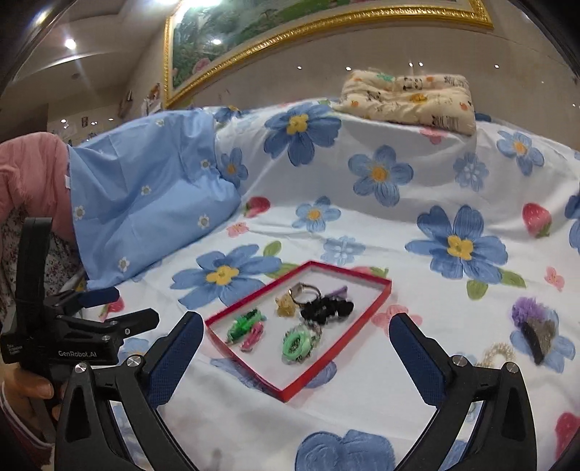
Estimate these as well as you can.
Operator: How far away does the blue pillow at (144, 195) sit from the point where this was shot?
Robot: 0.71 metres
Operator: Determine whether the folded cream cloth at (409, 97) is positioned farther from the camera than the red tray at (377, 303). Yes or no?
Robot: yes
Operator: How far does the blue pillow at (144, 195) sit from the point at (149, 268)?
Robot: 0.32 metres
